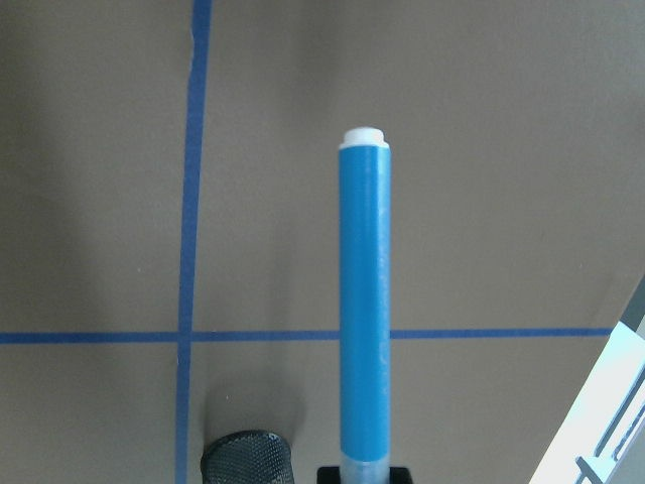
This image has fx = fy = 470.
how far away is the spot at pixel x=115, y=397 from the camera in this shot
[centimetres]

38.0

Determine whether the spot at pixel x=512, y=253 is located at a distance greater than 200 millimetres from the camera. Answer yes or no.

Yes

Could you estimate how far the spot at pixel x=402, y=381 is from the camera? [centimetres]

44.3

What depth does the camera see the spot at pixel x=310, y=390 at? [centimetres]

42.3

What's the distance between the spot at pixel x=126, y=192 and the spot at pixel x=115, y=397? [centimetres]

18.5

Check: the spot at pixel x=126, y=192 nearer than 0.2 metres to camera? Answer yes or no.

No

